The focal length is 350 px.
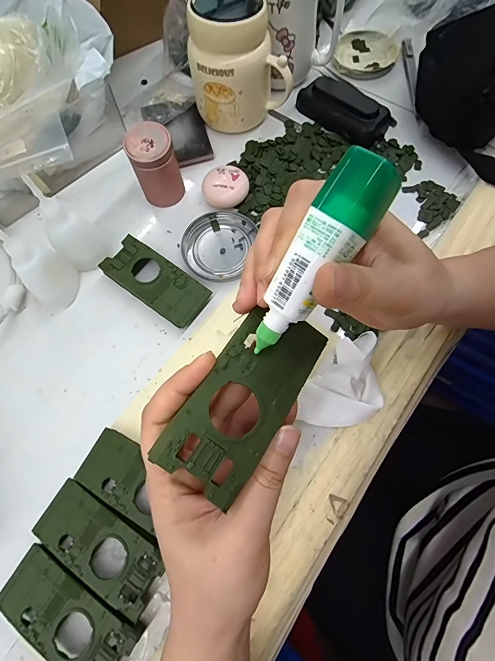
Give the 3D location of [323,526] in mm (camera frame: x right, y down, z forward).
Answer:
(59, 153, 271)

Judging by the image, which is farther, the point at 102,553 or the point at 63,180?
the point at 63,180

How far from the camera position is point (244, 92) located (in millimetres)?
363

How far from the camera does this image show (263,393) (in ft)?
0.585

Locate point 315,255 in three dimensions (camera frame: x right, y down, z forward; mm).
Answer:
(29, -32, 147)

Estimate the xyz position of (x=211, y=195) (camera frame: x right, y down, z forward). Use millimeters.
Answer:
(-38, -140, 362)

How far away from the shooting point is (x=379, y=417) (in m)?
0.296

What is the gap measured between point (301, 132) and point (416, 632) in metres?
0.494

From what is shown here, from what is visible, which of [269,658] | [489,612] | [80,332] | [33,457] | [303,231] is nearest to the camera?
[303,231]

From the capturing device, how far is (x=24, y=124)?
1.029 ft

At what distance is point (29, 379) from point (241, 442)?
0.249 metres

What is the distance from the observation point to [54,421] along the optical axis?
30.5 centimetres

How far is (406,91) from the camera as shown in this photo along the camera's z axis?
16.71 inches

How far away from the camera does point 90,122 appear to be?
36.9 centimetres

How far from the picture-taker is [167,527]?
17.2 cm

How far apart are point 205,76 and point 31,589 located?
470mm

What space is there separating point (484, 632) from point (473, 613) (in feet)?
0.052

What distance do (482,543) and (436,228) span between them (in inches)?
11.07

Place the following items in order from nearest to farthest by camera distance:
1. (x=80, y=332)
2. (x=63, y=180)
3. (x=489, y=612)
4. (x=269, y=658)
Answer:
(x=489, y=612), (x=269, y=658), (x=80, y=332), (x=63, y=180)

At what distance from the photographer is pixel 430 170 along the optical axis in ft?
1.251

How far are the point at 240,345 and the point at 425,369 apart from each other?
0.205 metres

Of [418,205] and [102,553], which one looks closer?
[102,553]

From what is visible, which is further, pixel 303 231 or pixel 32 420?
pixel 32 420
